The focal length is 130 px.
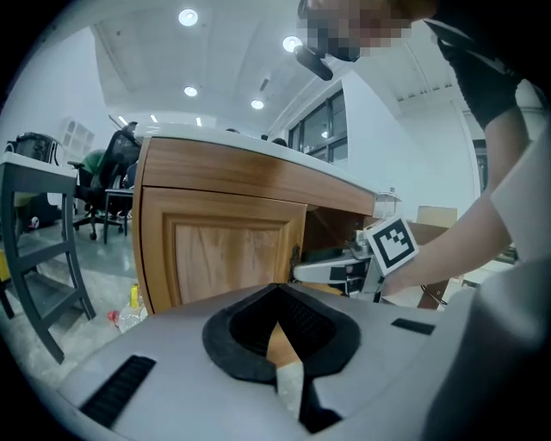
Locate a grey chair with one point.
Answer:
(34,242)

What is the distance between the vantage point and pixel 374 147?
6.717 feet

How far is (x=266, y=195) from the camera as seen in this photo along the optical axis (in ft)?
0.699

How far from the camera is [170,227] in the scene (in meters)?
0.160

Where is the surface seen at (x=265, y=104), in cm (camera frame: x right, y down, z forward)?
(-42.1, -482.8, 441.1)

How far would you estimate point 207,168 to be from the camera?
6.69 inches

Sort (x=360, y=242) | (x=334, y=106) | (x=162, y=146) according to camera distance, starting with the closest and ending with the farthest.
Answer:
(x=162, y=146)
(x=360, y=242)
(x=334, y=106)

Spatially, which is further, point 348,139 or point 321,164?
point 348,139

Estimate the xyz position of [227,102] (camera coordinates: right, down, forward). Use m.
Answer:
(-2.009, -4.892, 4.186)

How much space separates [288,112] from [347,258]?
6.292m

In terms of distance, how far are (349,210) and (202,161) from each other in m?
0.341

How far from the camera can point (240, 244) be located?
0.209m

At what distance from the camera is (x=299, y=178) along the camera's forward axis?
0.236m

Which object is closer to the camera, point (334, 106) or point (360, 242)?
point (360, 242)

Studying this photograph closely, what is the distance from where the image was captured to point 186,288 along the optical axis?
175mm

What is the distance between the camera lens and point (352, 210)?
319mm

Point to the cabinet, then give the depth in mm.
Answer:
(225, 177), 182 mm

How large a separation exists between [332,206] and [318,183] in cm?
6.8

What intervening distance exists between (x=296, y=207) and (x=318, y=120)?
5.386 m
